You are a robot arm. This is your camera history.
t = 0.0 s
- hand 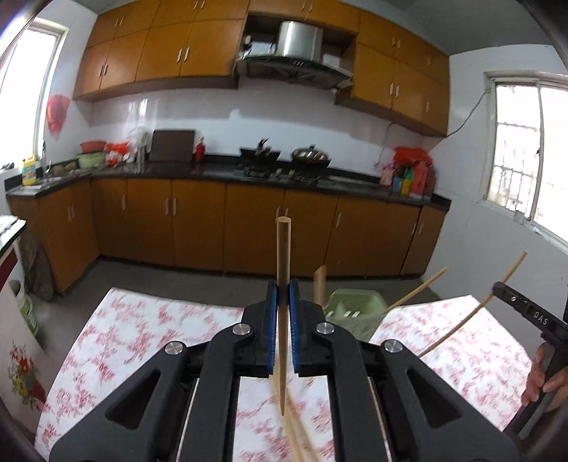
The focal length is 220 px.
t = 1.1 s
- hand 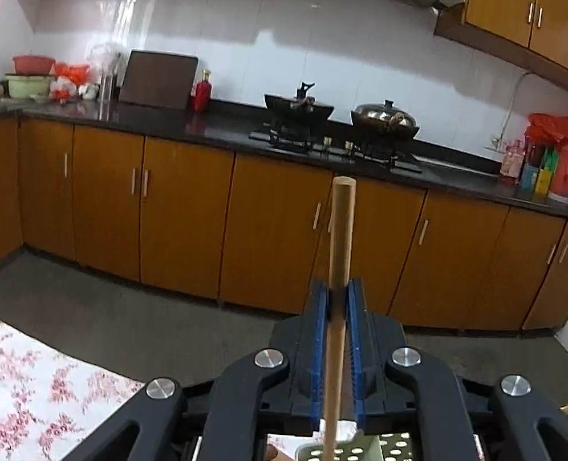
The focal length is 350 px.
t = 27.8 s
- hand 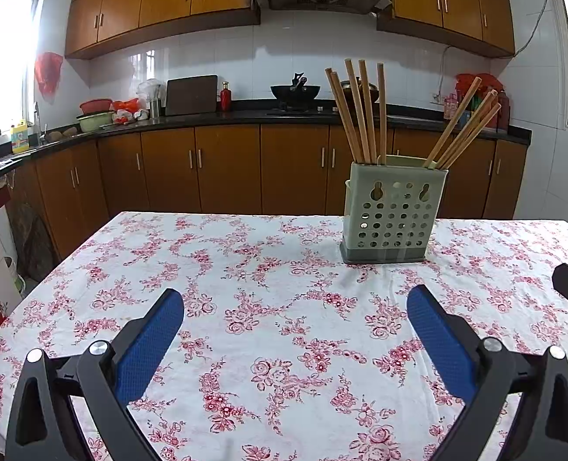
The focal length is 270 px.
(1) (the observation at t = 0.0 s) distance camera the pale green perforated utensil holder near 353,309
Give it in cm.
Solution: 36
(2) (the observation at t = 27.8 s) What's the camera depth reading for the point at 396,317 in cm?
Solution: 27
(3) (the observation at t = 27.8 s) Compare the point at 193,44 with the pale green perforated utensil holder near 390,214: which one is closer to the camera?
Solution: pale green perforated utensil holder near 390,214
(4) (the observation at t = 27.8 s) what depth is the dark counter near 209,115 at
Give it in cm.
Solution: 151
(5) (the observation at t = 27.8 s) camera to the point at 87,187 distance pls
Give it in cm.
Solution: 137
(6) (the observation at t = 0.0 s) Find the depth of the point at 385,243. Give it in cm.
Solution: 165
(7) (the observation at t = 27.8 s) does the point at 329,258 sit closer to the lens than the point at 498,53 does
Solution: Yep
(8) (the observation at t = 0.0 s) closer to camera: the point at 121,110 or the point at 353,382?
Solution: point at 353,382
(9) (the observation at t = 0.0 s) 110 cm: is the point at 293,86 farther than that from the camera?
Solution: Yep
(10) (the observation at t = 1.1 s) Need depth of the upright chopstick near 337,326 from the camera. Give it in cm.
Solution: 12
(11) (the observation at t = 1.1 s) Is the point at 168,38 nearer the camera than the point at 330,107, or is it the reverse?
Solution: point at 330,107
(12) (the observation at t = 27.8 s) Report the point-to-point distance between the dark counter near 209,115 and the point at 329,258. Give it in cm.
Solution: 144
